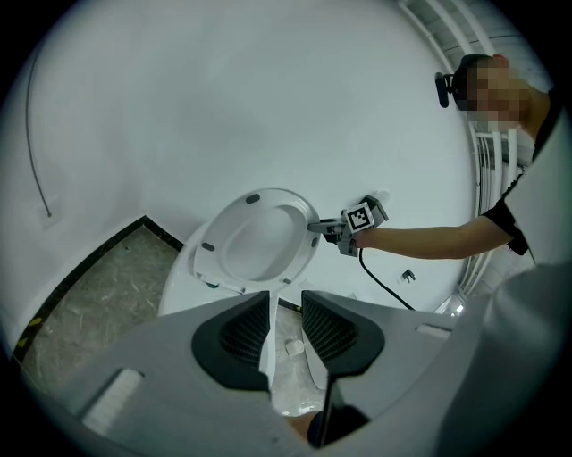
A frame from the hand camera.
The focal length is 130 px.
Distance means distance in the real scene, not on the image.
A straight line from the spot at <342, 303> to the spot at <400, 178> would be 105.6 centimetres long.
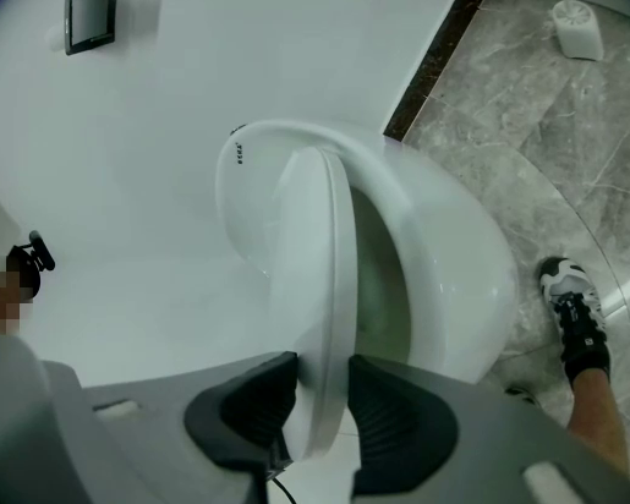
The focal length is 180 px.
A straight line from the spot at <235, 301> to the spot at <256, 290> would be 13.2 centimetres long.
